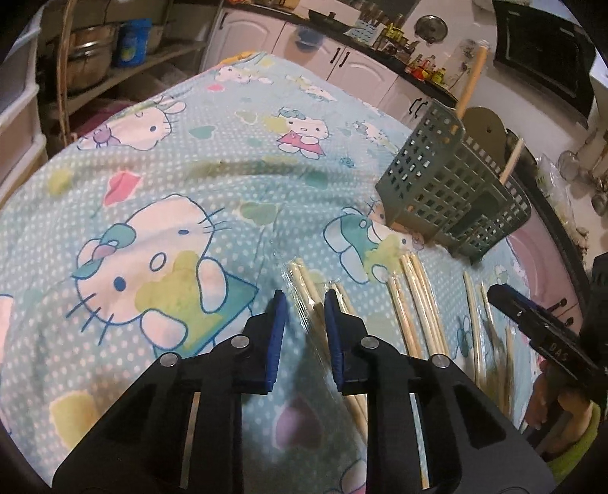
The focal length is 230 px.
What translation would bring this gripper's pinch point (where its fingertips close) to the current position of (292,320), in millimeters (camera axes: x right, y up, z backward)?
(-6, -7, 10)

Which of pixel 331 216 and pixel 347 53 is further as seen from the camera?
pixel 347 53

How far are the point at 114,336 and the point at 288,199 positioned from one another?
0.14 metres

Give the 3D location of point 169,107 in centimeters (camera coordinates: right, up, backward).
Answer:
(-13.9, 14.0, -18.3)

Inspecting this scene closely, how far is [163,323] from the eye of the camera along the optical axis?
0.09 metres

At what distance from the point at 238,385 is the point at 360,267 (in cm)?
12.4

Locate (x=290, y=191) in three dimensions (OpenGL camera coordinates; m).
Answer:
(-0.010, 0.040, -0.179)

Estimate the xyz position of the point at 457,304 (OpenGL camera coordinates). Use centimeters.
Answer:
(15.6, -6.3, -19.4)

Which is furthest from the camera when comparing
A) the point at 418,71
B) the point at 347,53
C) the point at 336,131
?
the point at 418,71

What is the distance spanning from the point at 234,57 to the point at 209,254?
1.509ft

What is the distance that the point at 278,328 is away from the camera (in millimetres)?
92

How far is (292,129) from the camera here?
24.7cm

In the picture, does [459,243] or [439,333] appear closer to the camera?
[439,333]

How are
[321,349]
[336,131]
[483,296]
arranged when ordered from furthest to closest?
[336,131] > [483,296] > [321,349]

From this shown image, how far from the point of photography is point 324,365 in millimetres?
112

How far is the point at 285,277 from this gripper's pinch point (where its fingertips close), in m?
0.02

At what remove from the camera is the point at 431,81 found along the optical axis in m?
1.01

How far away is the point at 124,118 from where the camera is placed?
14.5cm

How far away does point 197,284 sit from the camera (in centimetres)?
10.8

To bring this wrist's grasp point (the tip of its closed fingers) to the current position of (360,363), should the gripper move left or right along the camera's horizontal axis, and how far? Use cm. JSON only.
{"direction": "right", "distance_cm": 2.0}

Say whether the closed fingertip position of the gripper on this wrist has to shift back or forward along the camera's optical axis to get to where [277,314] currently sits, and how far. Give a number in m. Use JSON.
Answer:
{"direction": "back", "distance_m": 0.031}

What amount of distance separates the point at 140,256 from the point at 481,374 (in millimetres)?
294

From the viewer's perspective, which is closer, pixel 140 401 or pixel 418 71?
pixel 140 401

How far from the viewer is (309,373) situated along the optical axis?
10.6cm

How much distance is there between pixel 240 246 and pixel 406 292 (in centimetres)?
13.2

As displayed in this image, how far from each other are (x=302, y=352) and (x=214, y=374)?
0.197ft

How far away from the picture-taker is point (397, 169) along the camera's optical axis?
22.3 cm
